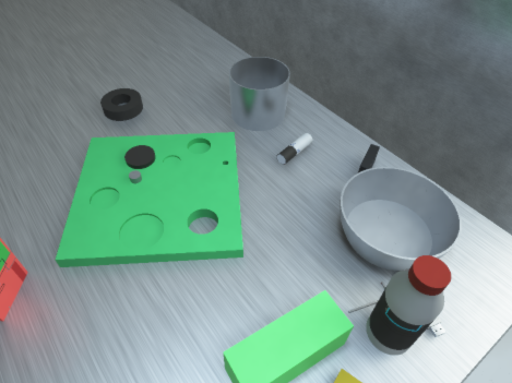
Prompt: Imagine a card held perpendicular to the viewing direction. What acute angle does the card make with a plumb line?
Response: 49°

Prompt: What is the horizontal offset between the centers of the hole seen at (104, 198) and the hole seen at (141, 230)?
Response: 7.7 cm

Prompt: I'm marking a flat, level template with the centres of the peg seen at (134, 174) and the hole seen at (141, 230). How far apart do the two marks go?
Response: 8.8 cm

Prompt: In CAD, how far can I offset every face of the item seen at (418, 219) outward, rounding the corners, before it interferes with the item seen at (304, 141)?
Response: 10.5 cm

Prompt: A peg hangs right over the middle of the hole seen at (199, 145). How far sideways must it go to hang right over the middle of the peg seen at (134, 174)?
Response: 10.5 cm

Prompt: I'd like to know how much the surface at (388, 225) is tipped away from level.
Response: 0°

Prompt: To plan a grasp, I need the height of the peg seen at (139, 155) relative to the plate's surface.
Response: 0.7 cm

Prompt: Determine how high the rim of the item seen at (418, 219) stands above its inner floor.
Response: 4.7 cm

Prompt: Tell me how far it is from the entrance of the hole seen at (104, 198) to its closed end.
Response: 0.4 cm

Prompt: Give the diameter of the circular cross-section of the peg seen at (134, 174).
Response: 1.6 cm

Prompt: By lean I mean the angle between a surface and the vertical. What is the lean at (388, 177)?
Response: 12°

